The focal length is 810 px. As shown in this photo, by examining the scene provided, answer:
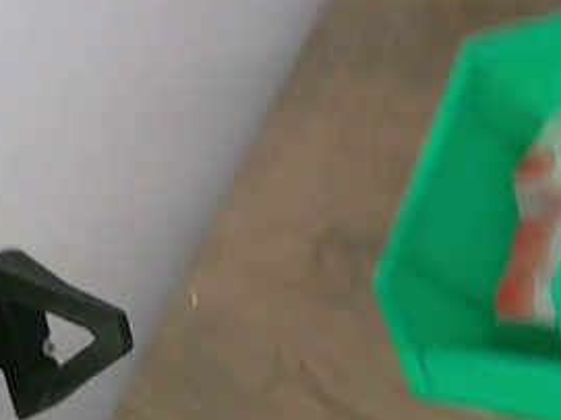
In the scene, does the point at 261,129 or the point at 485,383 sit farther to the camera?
the point at 261,129

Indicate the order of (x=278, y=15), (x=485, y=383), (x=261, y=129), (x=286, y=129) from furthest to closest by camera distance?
(x=278, y=15), (x=261, y=129), (x=286, y=129), (x=485, y=383)

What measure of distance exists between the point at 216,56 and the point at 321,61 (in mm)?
137

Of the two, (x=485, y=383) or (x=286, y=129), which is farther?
(x=286, y=129)

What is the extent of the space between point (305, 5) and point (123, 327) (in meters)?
0.679

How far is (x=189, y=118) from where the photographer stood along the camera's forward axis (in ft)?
2.782

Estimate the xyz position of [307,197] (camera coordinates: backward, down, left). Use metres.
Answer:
(-0.663, -0.009, -0.023)

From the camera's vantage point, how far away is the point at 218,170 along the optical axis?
866 millimetres

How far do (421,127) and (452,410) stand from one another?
230 mm

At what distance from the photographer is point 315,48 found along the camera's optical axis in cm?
79.5

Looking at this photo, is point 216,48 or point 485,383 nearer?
point 485,383

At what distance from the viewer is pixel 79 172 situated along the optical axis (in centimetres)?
80.3

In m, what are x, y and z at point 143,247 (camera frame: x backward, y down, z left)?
(-0.836, 0.039, 0.139)

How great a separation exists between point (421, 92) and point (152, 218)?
0.347m

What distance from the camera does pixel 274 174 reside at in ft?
2.394

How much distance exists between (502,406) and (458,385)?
0.027 metres

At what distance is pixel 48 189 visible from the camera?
791mm

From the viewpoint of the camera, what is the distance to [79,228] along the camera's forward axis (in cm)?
80.7

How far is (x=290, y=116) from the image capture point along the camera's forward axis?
2.497 feet

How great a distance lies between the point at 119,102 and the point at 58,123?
2.44 inches

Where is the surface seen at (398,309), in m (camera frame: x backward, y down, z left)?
(-0.388, 0.048, -0.058)

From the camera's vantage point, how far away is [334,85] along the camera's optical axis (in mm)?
720

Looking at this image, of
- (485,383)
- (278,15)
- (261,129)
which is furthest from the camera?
(278,15)
